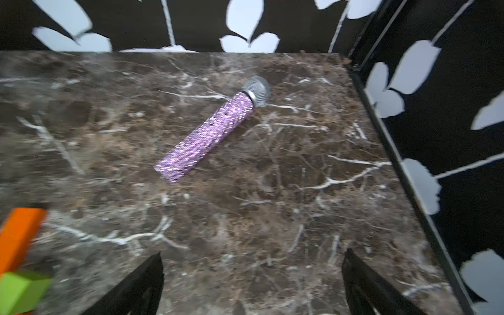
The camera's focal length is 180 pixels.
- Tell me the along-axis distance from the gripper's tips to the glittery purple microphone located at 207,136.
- 19.2 centimetres
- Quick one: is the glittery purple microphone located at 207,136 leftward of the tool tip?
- yep
